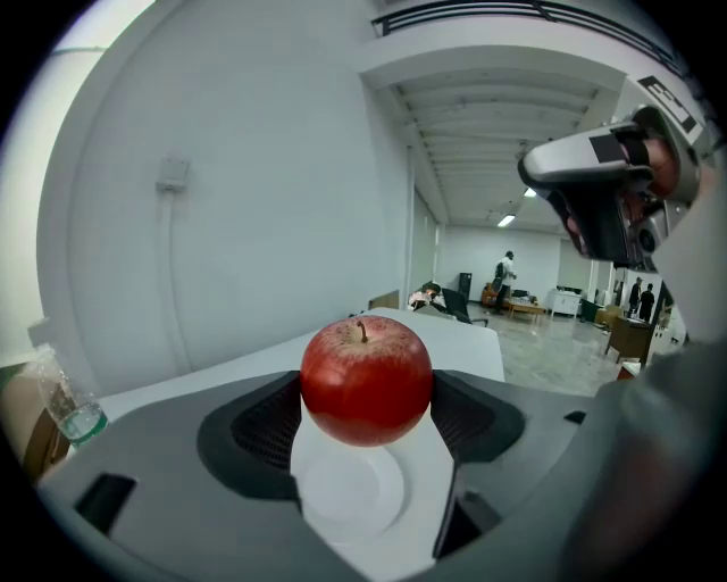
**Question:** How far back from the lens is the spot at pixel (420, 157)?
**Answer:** 187.8 centimeters

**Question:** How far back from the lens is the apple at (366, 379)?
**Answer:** 6.5 centimeters

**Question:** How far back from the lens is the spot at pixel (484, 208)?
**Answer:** 369.2 centimeters

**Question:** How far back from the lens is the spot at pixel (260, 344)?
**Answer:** 55.2 centimeters

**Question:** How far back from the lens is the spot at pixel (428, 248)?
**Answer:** 394.6 centimeters

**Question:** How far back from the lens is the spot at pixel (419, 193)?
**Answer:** 283.7 centimeters

